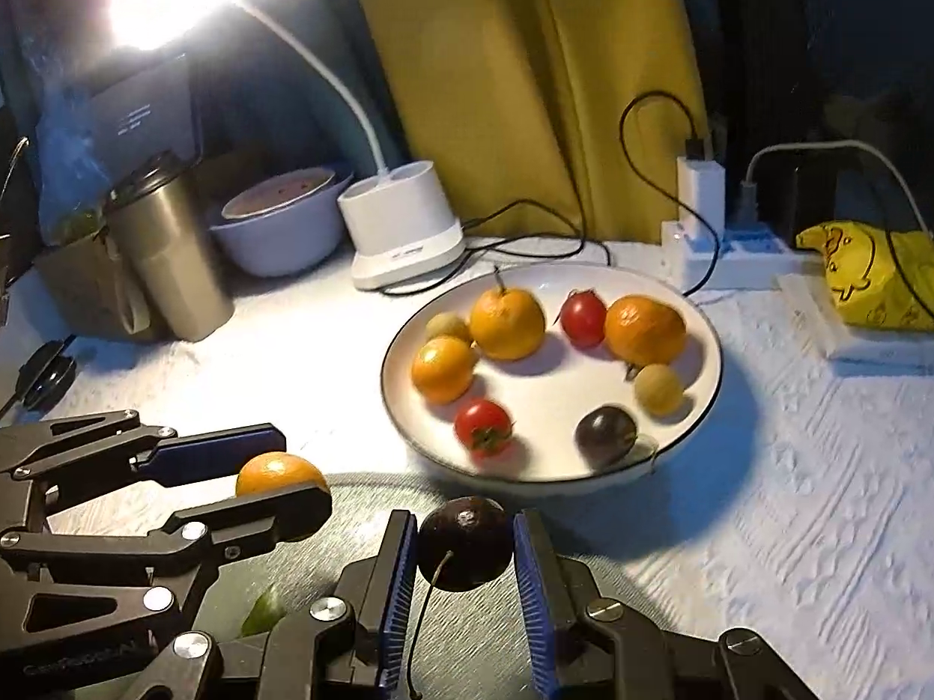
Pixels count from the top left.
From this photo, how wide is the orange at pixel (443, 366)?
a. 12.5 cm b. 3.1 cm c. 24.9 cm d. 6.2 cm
b
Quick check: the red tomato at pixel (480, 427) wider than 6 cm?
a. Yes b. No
b
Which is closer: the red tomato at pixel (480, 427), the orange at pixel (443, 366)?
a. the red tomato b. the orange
a
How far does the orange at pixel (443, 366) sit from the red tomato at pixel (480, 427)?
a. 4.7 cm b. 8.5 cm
a
